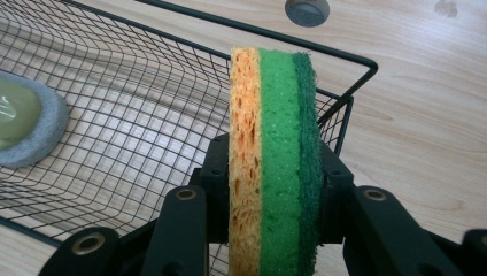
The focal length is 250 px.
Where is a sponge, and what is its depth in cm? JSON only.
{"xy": [275, 161], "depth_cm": 7.1}
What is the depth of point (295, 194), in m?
0.070
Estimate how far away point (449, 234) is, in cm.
21.1
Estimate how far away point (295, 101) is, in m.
0.075
